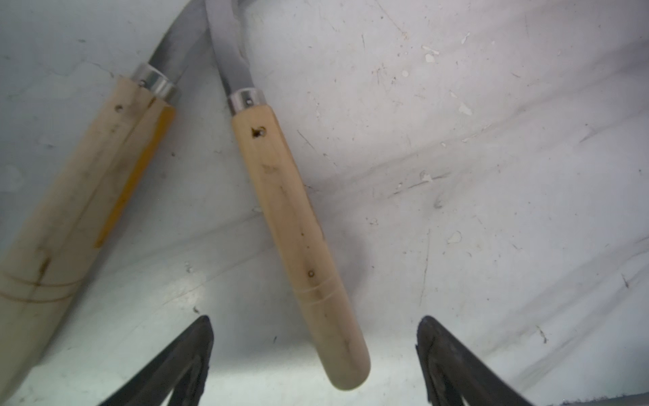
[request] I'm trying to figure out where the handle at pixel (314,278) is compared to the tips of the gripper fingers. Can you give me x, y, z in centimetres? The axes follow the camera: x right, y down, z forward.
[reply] (-0.2, -1.8, 0.5)
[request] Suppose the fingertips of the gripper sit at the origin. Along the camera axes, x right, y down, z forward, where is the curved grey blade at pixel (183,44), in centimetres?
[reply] (-6.0, -11.5, 0.5)
